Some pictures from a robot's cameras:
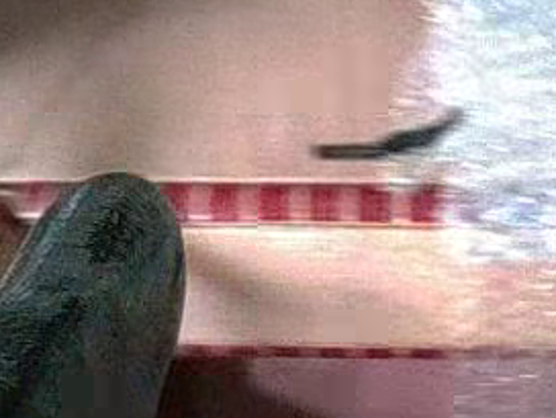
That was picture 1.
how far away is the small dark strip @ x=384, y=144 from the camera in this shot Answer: about 14 inches
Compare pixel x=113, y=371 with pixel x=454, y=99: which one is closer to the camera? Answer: pixel x=113, y=371
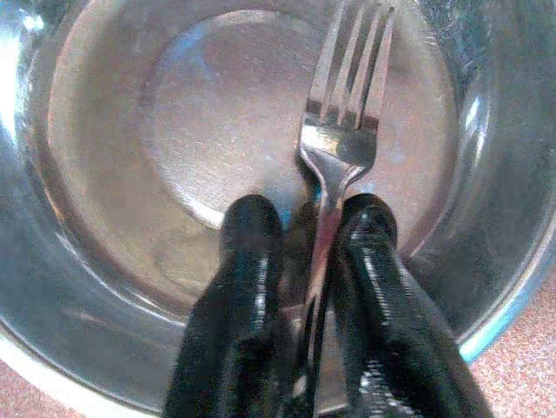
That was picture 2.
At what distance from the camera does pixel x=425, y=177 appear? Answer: about 5 inches
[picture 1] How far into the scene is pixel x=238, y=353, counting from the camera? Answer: about 15 inches
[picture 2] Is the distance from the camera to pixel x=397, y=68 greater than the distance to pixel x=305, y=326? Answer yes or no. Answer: yes
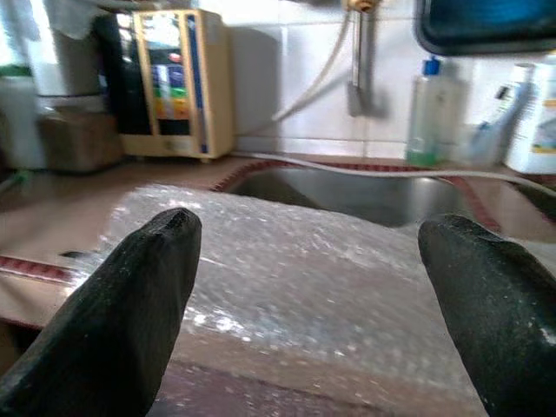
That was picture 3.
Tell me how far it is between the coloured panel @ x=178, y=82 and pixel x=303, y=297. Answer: about 21 inches
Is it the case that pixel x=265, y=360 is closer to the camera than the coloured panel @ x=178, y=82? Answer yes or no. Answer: yes
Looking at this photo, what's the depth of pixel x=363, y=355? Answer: about 10 inches
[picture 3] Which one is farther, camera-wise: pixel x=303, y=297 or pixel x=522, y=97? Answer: pixel x=522, y=97
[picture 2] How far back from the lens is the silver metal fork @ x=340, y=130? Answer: about 4 inches
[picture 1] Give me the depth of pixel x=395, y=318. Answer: about 13 inches
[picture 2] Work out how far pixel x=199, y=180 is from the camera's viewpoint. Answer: about 5 inches
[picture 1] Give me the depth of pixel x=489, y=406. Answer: about 15 inches
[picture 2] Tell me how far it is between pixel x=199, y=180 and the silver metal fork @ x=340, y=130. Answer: about 2 inches
